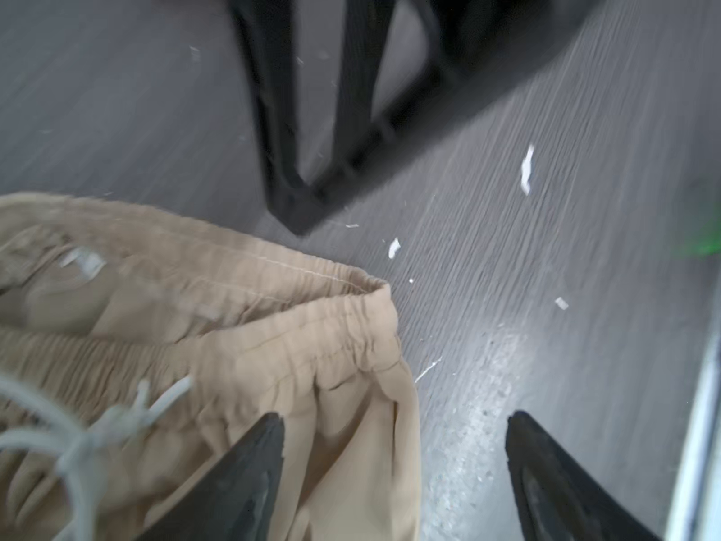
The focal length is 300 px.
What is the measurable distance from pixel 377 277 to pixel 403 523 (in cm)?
12.5

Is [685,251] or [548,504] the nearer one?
[548,504]

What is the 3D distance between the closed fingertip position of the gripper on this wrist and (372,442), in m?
0.083

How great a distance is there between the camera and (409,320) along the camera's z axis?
0.188 metres

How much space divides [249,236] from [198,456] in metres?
0.115

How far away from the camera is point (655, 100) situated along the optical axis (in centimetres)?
21.8

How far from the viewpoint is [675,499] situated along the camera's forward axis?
16.6cm

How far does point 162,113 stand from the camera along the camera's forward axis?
0.217 m

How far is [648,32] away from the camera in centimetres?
23.1

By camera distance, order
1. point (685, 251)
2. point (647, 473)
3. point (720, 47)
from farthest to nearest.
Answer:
point (720, 47)
point (685, 251)
point (647, 473)

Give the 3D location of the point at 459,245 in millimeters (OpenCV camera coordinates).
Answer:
(67, -16, 198)

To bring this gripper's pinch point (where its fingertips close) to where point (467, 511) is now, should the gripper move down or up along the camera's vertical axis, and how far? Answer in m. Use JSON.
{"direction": "down", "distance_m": 0.078}

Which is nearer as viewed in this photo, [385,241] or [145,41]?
[385,241]

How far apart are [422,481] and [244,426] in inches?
3.99

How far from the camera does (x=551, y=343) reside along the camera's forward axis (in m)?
0.184

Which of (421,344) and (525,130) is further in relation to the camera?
(525,130)

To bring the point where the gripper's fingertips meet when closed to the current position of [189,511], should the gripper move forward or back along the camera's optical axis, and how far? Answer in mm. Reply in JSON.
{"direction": "back", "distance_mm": 31}

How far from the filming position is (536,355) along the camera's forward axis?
18.3 centimetres

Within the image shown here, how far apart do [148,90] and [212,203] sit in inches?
3.64

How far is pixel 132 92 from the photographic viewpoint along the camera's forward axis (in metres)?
0.220

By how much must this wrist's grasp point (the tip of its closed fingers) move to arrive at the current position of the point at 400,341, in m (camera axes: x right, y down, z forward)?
(0.017, -0.007, 0.091)

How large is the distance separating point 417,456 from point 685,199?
0.850 feet

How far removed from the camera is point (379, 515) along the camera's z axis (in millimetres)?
160

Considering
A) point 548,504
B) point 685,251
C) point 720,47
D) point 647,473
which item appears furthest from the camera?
point 720,47

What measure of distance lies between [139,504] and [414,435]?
0.140 meters

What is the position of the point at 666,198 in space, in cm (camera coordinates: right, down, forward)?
(22.9, -5.0, 20.2)

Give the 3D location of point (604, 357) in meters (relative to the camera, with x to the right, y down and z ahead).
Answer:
(0.158, 0.053, 0.182)
